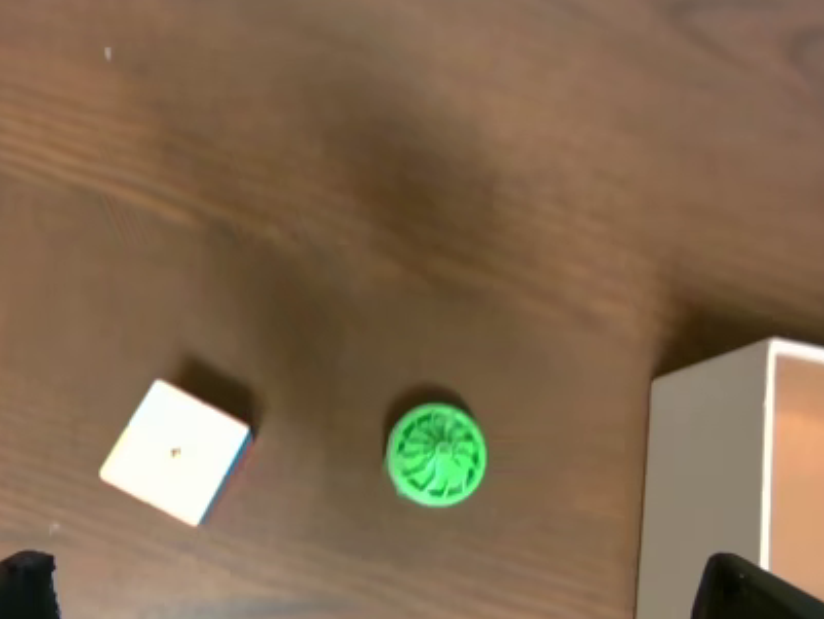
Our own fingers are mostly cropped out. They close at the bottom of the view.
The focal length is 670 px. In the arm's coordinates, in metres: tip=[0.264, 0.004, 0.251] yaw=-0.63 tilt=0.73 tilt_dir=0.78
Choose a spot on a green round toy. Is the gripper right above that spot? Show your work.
Green round toy: at (436, 443)
Spot straight below the gripper: (286, 546)
Gap right in the image ≈ 0.073 m
Gap up in the image ≈ 0.052 m
Image right, in the arm's axes = (cos(yaw), sin(yaw)) = (cos(-0.63), sin(-0.63)) = (0.808, -0.589)
Image up, in the arm's axes = (-sin(yaw), cos(yaw)) = (0.589, 0.808)
Move = gap right * image right + gap up * image up = 0.073 * (0.808, -0.589) + 0.052 * (0.589, 0.808) = (0.090, -0.001) m
New position = tip + move = (0.264, 0.004) + (0.090, -0.001) = (0.354, 0.003) m
Length of the move = sqrt(0.090^2 + (-0.001)^2) = 0.090 m
Lined up (within 0.02 m)? 0.090 >= 0.02, so no
